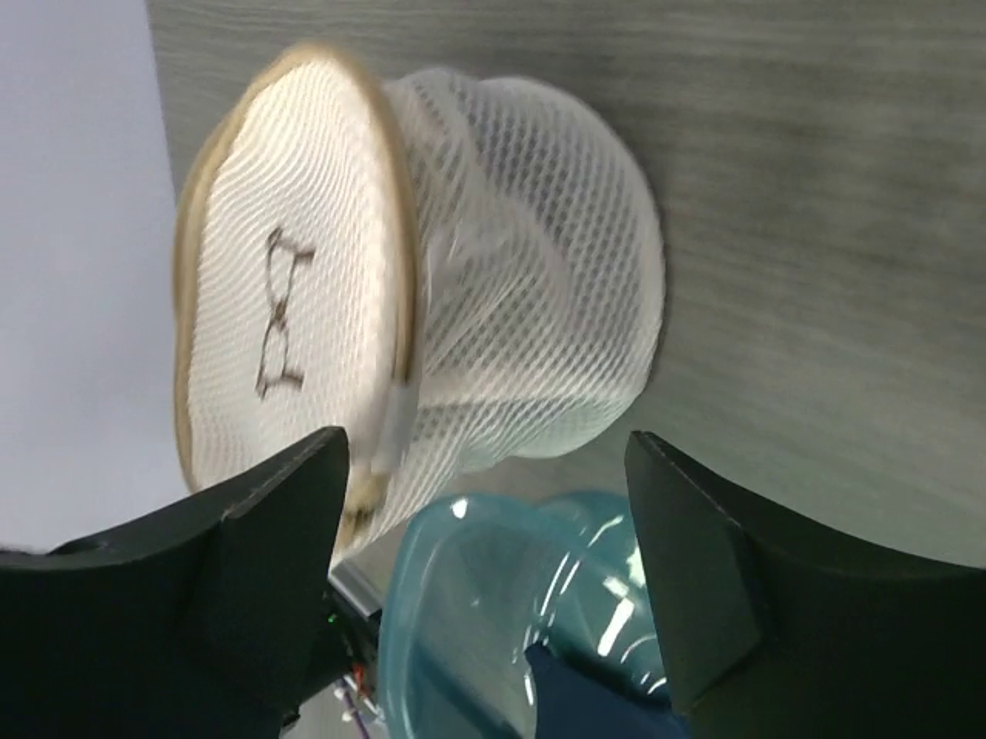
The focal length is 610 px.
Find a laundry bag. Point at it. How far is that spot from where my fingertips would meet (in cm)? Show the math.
Where the fingertips would meet: pixel (483, 441), depth ≈ 14.9 cm
Laundry bag: pixel (419, 260), depth ≈ 14.9 cm
Forward = object depth - fingertip depth = 14.9 - 14.9 = 0.0 cm
Right of the fingertips ≈ -1.6 cm
Down from the fingertips ≈ -4.5 cm
Total distance = √(forward² + right² + down²) = √(0.0² + (-1.6)² + (-4.5)²) = 4.8 cm
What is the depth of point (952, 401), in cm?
17.1
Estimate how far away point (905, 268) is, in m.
0.171
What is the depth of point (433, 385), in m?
0.172
